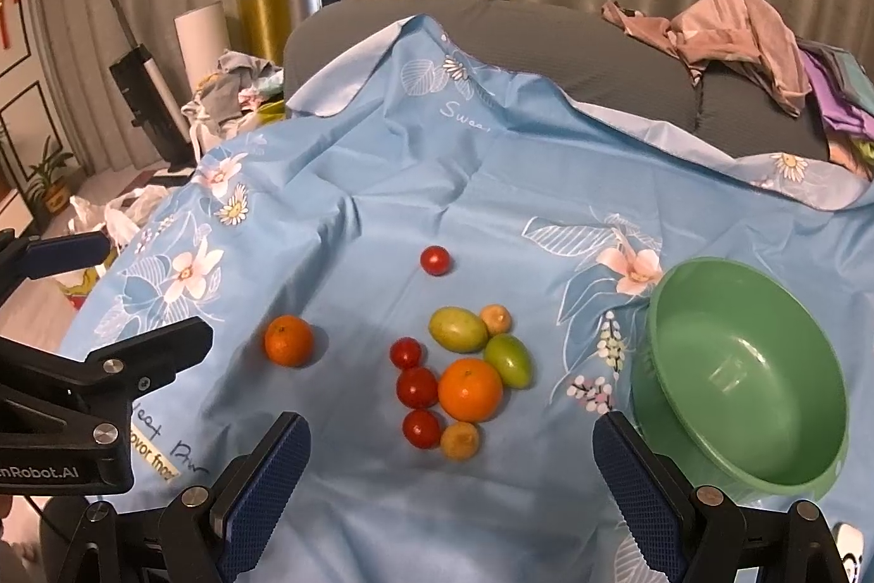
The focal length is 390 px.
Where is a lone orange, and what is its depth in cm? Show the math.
Pixel: (288, 340)
Endpoints: (288, 314), (288, 368)
Size in pixels = 368 − 314 = 54 px
Actual size ≈ 4.2 cm
Depth = focal length × actual size ÷ size in pixels = 390 × 4.2 ÷ 54 = 30.3 cm
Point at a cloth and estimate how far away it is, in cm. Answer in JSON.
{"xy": [393, 178], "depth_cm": 43.0}
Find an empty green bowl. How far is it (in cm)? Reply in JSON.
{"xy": [747, 375], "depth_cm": 28.0}
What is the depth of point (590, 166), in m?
0.502
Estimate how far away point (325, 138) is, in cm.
51.3
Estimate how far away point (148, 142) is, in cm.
123.1
